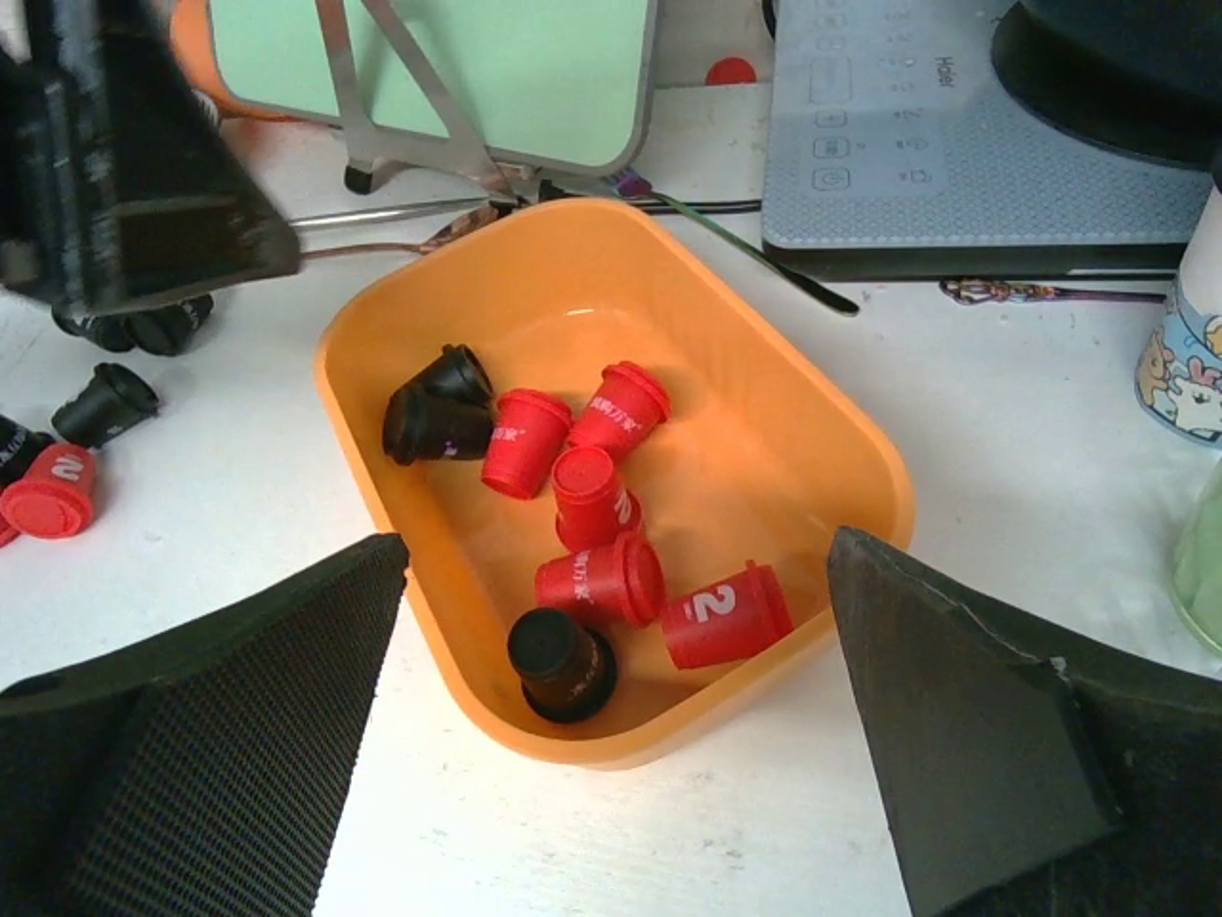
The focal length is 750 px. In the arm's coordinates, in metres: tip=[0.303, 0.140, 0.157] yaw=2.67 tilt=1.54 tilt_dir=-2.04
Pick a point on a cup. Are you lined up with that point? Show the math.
Cup: at (732, 619)
Spot straight below the gripper: (679, 769)
Offset right in the picture: about 0.025 m
Offset up in the picture: about 0.040 m
Picture right, in the arm's axes = (cos(yaw), sin(yaw)) = (cos(2.67), sin(2.67)) = (-0.891, 0.454)
Picture up, in the arm's axes = (-sin(yaw), cos(yaw)) = (-0.454, -0.891)
Move = offset right * picture right + offset up * picture up = 0.025 * (-0.891, 0.454) + 0.040 * (-0.454, -0.891) = (-0.040, -0.024) m
Goal = tip + move = (0.303, 0.140) + (-0.040, -0.024) = (0.263, 0.116) m
Length of the move = sqrt((-0.040)^2 + (-0.024)^2) = 0.047 m
Lined up (within 0.02 m)? 0.047 >= 0.02, so no
